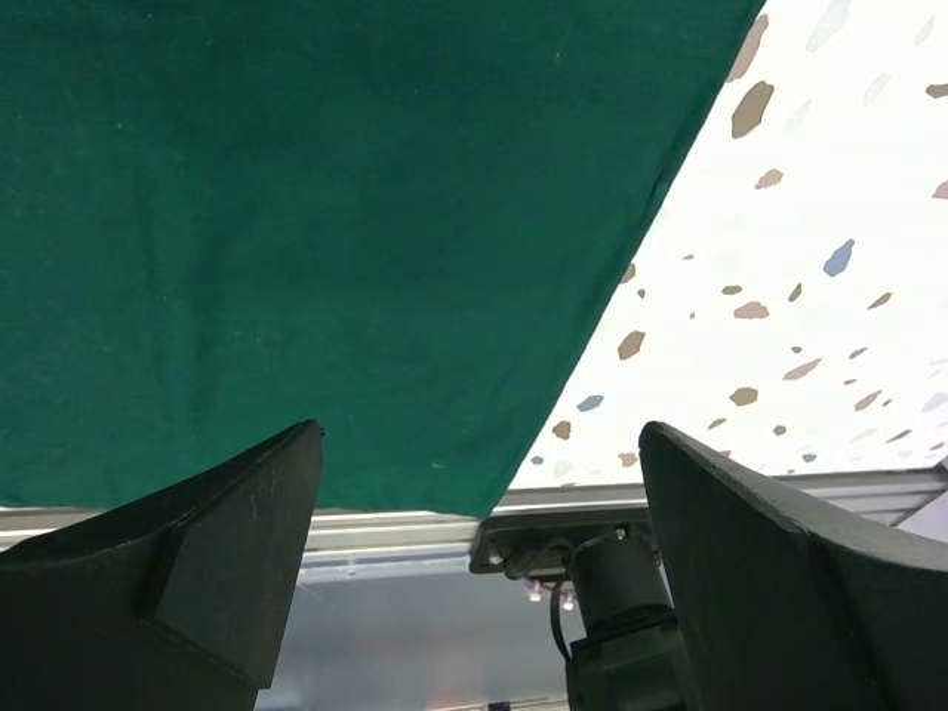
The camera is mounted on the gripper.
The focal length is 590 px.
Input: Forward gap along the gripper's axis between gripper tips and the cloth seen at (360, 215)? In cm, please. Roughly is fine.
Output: 9
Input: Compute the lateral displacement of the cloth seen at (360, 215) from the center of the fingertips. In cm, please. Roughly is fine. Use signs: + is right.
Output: -4
